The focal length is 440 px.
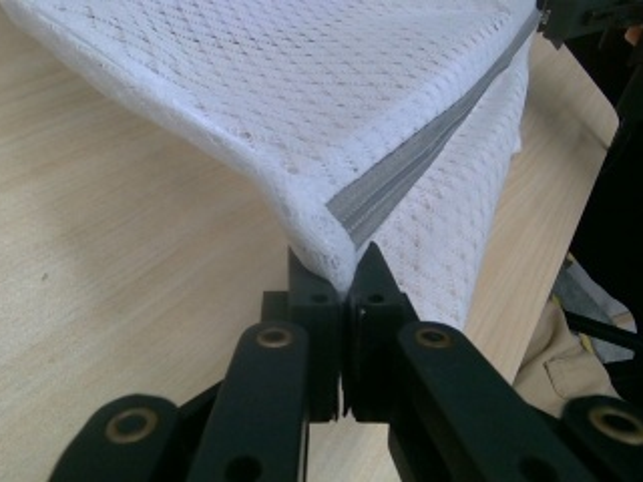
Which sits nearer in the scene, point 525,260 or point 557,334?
point 525,260

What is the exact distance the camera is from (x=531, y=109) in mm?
384

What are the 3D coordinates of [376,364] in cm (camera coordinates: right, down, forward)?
(1.0, 2.2, 7.9)

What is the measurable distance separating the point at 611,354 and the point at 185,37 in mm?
1350

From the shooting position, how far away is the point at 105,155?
148 millimetres

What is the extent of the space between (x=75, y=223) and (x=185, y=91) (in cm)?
6.3

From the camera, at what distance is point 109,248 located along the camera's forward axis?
0.449 feet

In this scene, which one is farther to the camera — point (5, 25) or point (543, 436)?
point (5, 25)

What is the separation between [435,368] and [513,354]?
7.61 inches

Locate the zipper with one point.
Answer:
[408,171]

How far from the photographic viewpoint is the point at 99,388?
4.75 inches

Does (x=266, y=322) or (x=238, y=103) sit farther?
(x=238, y=103)

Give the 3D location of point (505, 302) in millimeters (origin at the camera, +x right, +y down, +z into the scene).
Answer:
(101, 34, 249)

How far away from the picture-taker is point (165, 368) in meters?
0.133

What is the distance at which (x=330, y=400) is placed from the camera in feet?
0.264

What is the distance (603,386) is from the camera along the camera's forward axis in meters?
0.364

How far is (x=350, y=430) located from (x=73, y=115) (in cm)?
15.1

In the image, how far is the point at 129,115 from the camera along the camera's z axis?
0.523 feet
